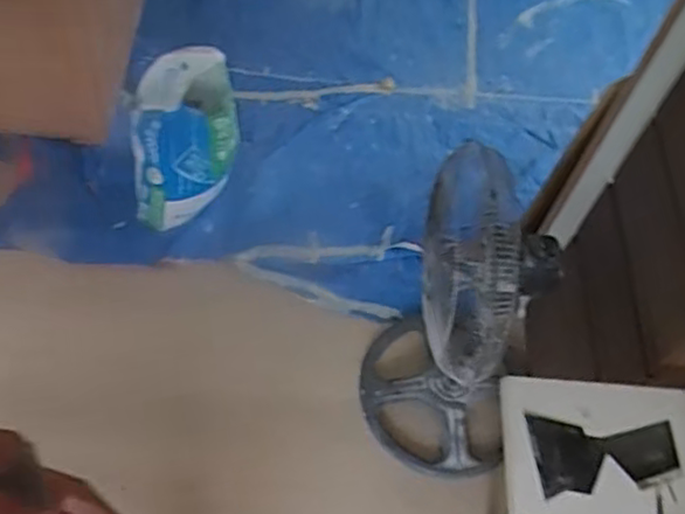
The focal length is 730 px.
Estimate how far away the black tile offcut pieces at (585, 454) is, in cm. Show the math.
Edge pixels: (533, 456), (673, 440)
Real size ≈ 23.5 cm
Size in pixels = √((673 − 533)² + (456 − 440)²) = 141 px
Distance from the camera = focal length × real size / size in pixels = 730 × 23.5 / 141 = 121.7 cm
